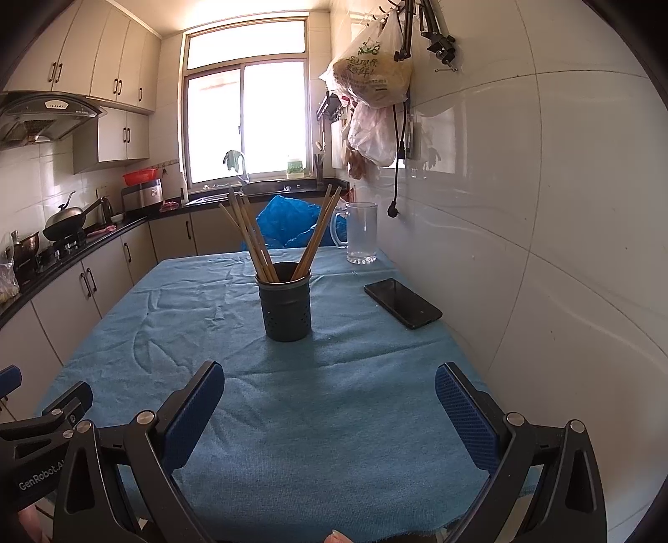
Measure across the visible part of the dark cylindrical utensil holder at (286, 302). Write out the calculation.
Real size ≈ 12.4 cm
Opposite edges: (282, 262), (284, 341)
Size in the image = sqrt((284 - 282)^2 + (341 - 262)^2) = 79 px
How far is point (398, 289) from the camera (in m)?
0.505
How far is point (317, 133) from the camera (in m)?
1.839
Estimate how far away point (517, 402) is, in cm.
33.6
